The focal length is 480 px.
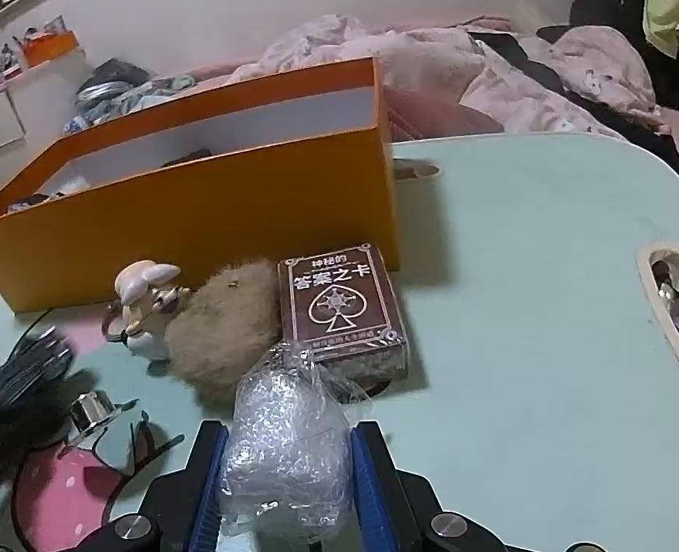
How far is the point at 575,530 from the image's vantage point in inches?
4.01

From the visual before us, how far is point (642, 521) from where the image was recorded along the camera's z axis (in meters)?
0.098

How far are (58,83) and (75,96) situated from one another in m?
0.083

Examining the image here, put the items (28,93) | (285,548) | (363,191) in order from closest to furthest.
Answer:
(285,548), (363,191), (28,93)

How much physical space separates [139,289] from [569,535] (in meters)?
0.164

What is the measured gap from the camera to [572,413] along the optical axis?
0.132 meters

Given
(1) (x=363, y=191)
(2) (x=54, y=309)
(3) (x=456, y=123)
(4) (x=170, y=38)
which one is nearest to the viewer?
(1) (x=363, y=191)

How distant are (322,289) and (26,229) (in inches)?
6.02

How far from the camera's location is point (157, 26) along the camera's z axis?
1289mm

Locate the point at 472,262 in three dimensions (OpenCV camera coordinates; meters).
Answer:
(0.057, -0.006, 0.199)

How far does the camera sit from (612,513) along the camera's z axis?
0.103 m

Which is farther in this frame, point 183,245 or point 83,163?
point 83,163

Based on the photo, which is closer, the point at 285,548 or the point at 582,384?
the point at 285,548

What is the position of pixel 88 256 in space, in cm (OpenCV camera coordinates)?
(-12.1, -1.1, 20.8)

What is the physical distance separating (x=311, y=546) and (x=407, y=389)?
0.198 feet

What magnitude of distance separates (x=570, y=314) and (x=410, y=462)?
85 millimetres

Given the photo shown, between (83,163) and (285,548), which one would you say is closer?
(285,548)

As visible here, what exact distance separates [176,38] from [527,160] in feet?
4.571

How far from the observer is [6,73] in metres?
1.154

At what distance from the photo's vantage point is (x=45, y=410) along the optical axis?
0.507 feet

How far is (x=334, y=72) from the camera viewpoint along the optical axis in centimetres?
26.4

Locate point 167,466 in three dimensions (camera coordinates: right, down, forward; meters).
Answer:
(-0.056, 0.063, 0.141)

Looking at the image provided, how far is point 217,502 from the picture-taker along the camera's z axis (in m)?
0.091
